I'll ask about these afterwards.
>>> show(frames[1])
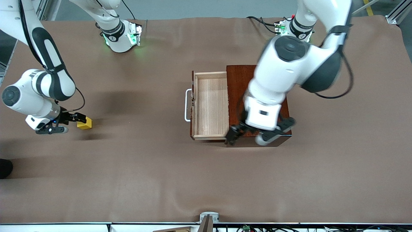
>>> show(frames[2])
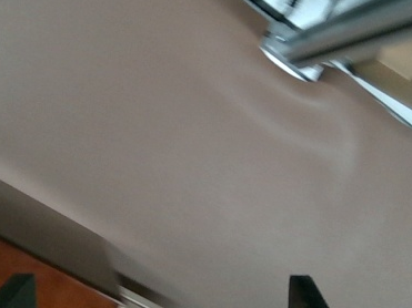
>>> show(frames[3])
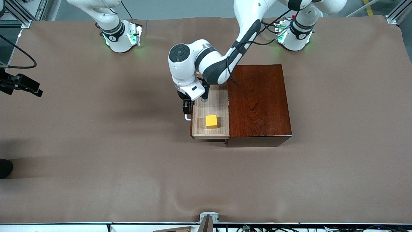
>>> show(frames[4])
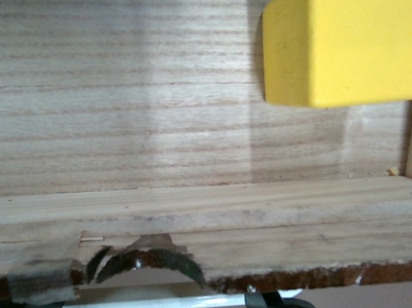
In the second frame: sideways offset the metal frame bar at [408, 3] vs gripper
Right: 6.6 inches.
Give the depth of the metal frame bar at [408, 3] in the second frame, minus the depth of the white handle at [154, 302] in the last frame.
5.9 inches.
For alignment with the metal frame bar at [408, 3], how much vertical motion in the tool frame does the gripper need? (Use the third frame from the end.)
Up: 5.7 inches.
